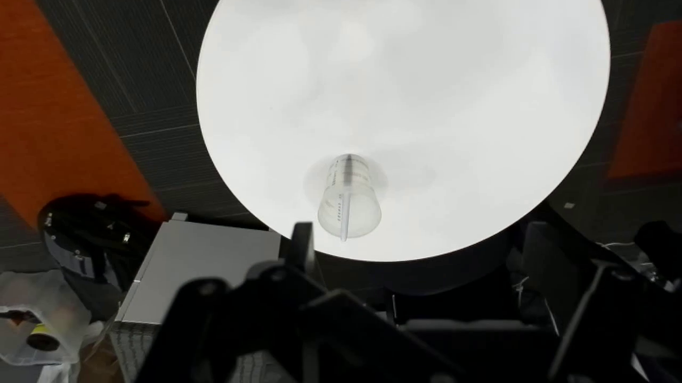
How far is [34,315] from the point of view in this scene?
1757 millimetres

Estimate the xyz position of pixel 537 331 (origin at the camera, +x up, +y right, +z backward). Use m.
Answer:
(-0.034, 0.047, -0.095)

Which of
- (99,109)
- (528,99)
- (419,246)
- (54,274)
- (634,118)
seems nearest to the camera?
(528,99)

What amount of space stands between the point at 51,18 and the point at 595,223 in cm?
230.8

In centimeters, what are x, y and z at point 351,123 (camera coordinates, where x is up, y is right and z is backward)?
(10.5, 1.1, -60.1)

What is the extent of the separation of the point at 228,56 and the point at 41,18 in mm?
1065

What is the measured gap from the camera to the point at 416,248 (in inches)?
31.10

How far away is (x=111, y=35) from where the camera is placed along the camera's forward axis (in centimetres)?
122.0

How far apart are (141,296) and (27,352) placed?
1.214 m

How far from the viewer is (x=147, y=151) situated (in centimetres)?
148.3

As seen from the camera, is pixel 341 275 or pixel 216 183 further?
pixel 341 275

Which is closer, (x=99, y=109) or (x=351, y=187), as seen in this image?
(x=351, y=187)

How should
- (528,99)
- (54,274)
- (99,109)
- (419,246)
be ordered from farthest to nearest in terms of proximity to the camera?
(54,274) → (99,109) → (419,246) → (528,99)

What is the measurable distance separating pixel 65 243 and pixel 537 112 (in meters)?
1.718

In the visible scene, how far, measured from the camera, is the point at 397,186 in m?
0.682

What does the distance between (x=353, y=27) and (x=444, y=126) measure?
0.205 m

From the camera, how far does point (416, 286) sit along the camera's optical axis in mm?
1335

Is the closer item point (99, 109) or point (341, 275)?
point (99, 109)

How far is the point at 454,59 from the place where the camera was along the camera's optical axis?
0.540 metres

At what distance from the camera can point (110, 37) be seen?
1.224 m

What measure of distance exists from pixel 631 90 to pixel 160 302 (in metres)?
1.806

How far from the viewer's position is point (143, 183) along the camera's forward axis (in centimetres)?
157.4

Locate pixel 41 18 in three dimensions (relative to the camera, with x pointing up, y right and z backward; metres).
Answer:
(0.527, -0.916, -1.187)
